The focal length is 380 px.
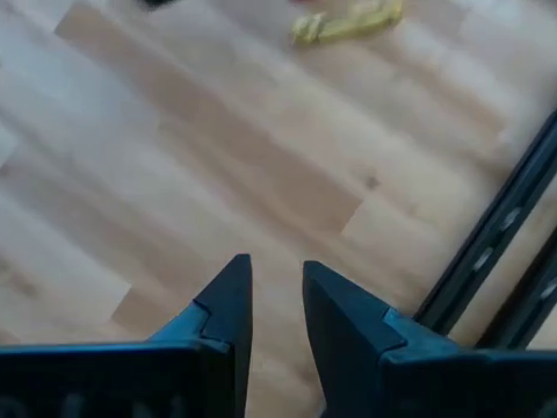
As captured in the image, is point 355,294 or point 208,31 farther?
point 208,31

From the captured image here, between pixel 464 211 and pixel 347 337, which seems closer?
pixel 347 337

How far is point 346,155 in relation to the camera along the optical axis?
312 mm

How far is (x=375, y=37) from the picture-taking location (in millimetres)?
315

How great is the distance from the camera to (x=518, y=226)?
0.990 feet

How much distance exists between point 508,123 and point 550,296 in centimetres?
13.9

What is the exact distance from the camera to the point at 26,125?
0.293 meters

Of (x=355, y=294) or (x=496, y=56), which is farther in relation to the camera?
(x=496, y=56)

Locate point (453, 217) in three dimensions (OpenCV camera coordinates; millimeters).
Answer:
(141, 7, 317)

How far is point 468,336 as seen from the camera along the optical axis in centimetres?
30.5

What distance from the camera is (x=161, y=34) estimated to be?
0.995ft

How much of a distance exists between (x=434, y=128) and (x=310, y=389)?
0.235 m

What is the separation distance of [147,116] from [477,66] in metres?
0.273

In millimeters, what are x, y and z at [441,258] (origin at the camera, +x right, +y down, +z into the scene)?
(131, 40, 316)

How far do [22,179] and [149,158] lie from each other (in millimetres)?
106

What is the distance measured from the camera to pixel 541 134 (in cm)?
31.9

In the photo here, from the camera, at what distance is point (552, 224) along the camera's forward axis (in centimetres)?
31.2

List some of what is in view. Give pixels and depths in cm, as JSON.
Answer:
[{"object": "yellow crayons", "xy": [348, 23], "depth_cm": 31.3}]
